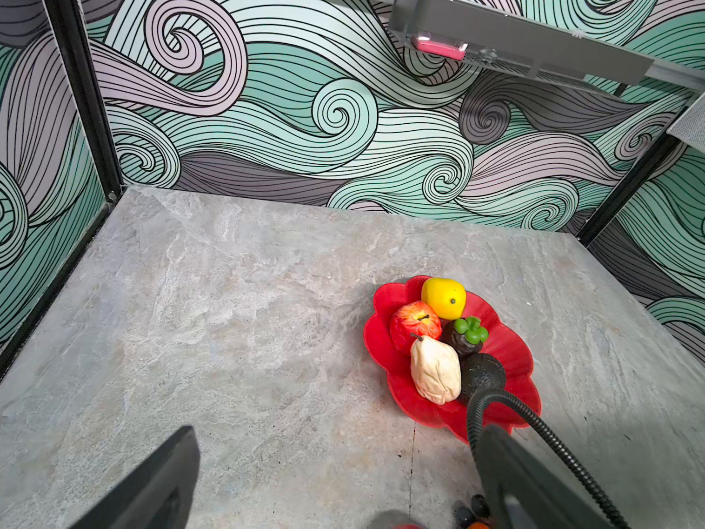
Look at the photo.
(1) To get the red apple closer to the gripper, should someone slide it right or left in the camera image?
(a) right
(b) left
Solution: (b) left
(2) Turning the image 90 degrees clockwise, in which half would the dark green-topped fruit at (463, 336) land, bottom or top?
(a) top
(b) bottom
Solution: (b) bottom
